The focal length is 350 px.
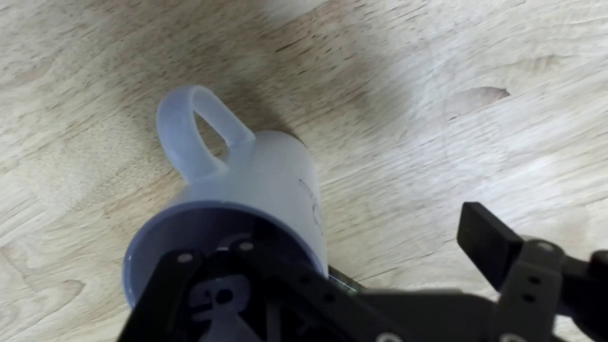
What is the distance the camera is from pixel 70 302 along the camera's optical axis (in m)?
0.32

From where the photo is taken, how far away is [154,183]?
0.883 feet

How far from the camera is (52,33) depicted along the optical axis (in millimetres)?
231

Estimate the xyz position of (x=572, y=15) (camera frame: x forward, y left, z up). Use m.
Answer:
(0.208, -0.159, 0.094)

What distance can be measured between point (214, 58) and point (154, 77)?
0.147 ft

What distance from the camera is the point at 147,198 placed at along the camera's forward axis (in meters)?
0.28

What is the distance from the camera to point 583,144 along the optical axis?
23.8 centimetres

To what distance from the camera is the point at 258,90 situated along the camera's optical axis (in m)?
0.24

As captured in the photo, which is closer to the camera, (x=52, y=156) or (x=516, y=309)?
(x=516, y=309)

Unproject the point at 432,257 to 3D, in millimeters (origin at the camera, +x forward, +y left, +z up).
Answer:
(280, -102, -68)

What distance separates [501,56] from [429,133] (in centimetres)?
6.3

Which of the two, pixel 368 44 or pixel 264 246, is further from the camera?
pixel 368 44

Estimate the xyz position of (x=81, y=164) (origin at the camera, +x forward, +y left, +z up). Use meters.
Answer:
(0.267, 0.172, 0.007)

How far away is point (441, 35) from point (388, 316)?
0.19m

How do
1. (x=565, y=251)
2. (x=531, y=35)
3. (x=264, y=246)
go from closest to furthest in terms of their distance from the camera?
(x=264, y=246), (x=531, y=35), (x=565, y=251)

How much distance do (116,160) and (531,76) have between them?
29.5cm

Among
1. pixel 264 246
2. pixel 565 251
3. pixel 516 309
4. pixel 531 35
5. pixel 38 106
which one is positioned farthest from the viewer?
pixel 565 251

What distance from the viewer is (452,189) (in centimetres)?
25.6

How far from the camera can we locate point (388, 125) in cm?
24.1

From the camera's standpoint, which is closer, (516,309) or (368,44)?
(516,309)

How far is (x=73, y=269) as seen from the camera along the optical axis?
1.006 ft

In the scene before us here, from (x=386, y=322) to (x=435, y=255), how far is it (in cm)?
22.5

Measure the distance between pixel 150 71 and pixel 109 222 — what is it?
13.2 centimetres
